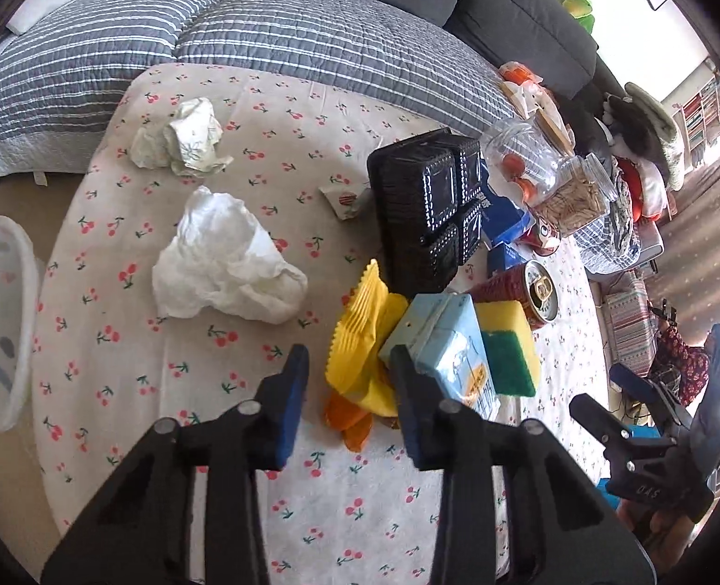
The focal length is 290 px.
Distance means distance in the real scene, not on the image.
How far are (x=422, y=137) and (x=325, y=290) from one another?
0.423 ft

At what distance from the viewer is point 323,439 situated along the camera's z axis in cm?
16.5

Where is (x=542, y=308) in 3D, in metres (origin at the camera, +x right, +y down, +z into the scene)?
(0.132, 0.013, 0.177)

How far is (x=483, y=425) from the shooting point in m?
0.072

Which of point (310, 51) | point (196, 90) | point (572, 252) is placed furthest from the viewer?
point (572, 252)

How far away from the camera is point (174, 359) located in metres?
0.141

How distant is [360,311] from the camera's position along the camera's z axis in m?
0.116

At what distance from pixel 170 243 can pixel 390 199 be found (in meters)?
0.145

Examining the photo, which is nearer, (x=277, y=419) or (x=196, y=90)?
(x=277, y=419)

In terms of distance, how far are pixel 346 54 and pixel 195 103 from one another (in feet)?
0.776

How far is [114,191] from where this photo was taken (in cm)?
15.2

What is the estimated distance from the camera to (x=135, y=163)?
0.540 feet

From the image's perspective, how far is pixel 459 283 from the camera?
0.859ft

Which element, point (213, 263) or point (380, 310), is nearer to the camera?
point (380, 310)

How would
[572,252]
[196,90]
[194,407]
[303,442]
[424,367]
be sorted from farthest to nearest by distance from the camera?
[572,252] > [196,90] > [303,442] > [194,407] > [424,367]

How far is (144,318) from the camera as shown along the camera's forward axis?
0.459 feet

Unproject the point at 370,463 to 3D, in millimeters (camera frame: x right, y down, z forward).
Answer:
(8, 117, 171)

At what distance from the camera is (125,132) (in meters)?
0.164

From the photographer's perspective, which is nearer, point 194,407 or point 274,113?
point 194,407

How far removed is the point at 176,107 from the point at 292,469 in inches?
12.72

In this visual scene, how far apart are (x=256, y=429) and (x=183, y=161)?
0.582ft

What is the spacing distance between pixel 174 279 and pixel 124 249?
54 millimetres

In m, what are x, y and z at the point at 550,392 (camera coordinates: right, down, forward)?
(0.228, 0.120, 0.272)
